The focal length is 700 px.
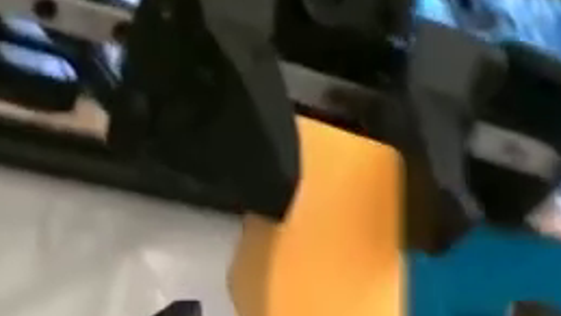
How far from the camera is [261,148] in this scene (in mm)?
128

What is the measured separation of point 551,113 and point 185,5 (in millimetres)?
116

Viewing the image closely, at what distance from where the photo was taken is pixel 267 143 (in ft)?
0.41

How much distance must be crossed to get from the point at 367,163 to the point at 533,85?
0.298ft

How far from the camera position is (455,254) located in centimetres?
54.1

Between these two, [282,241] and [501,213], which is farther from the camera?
[501,213]

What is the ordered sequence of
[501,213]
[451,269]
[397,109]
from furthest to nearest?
1. [451,269]
2. [501,213]
3. [397,109]

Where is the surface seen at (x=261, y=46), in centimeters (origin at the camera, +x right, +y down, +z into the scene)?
(-0.4, -2.1, 14.0)

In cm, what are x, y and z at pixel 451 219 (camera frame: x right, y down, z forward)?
(3.3, 1.2, 13.2)

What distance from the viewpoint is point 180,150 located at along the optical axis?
0.15 m

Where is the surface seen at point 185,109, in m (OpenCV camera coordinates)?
(-0.020, -0.010, 0.153)

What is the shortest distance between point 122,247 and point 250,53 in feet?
1.34

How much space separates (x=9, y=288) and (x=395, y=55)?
348 mm

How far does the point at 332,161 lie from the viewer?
137mm

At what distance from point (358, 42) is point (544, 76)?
0.191ft

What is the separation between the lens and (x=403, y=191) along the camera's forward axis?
0.461 feet

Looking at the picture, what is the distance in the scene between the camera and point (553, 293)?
0.56 meters

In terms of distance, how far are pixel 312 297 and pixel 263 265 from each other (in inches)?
0.43

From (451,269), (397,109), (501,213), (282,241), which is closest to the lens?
(282,241)

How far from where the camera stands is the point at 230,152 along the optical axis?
136mm

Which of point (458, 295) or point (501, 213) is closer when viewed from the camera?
point (501, 213)

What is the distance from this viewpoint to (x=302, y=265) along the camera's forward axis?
0.404 ft
